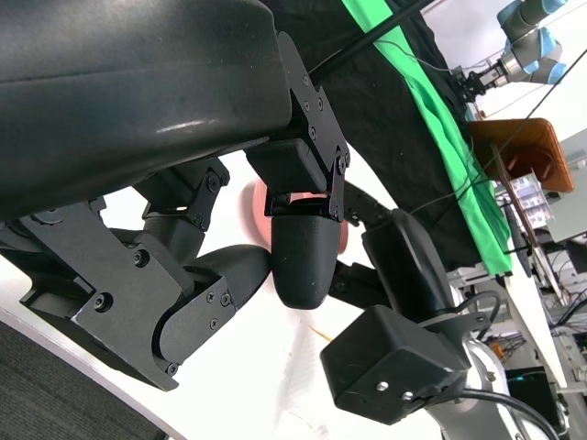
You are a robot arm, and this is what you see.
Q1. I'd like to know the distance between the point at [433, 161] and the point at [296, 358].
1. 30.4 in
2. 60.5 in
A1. 1

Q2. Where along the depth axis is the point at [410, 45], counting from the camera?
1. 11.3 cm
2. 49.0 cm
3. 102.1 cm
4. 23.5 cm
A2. 3

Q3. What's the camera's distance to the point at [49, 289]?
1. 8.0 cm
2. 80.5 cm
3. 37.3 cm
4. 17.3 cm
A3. 1

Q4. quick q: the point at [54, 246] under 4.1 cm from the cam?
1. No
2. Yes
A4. 1

